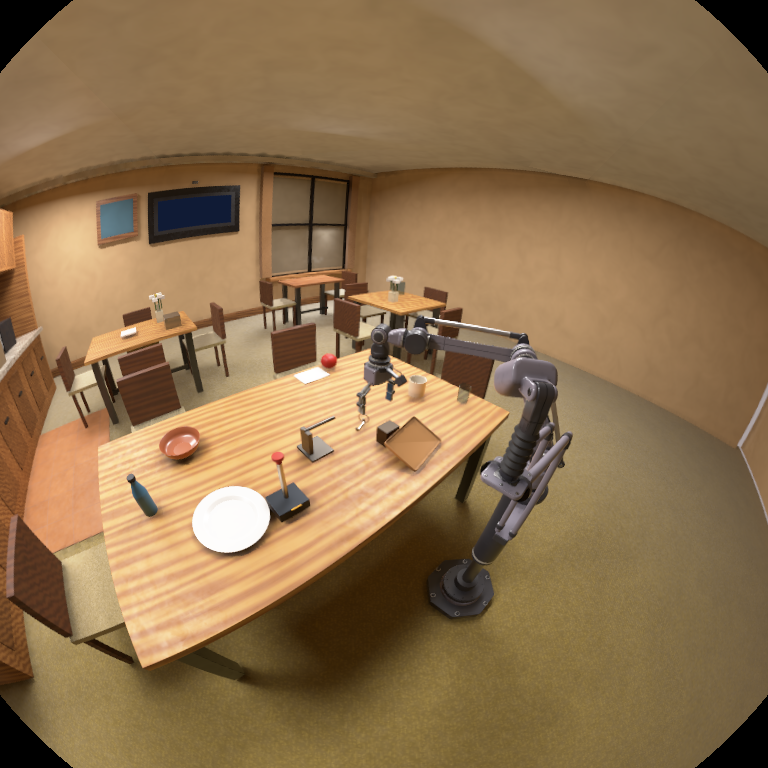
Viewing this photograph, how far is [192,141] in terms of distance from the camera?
247.6 cm

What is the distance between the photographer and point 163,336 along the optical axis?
2213mm

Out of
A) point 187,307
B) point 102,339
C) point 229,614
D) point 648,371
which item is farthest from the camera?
point 187,307

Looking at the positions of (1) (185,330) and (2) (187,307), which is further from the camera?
(2) (187,307)

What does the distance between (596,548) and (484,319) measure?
4.440 m

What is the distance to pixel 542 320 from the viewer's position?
442.9 cm

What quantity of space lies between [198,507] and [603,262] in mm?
5208

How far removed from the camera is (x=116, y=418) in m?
2.085

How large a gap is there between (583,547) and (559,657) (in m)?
0.812

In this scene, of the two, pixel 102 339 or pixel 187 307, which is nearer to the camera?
pixel 102 339

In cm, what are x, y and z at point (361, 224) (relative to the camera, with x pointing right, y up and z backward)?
(-52.3, 370.4, -623.2)

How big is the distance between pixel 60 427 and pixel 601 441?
19.247 feet

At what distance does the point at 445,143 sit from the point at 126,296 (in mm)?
5371

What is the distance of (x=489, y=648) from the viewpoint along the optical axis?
992mm

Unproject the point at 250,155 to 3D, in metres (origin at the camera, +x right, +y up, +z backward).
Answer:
(-2.317, 3.966, -3.735)

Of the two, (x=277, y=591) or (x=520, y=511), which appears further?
(x=520, y=511)

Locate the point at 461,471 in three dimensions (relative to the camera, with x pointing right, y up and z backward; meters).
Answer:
(0.589, -0.665, -2.147)

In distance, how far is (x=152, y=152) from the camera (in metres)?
2.375

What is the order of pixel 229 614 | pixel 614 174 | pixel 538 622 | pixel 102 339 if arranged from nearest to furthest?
1. pixel 229 614
2. pixel 538 622
3. pixel 102 339
4. pixel 614 174

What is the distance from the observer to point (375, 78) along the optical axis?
5.096 ft

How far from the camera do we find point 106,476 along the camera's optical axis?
83.8 cm

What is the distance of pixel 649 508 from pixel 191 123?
600.5 centimetres

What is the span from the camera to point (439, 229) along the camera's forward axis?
17.075ft
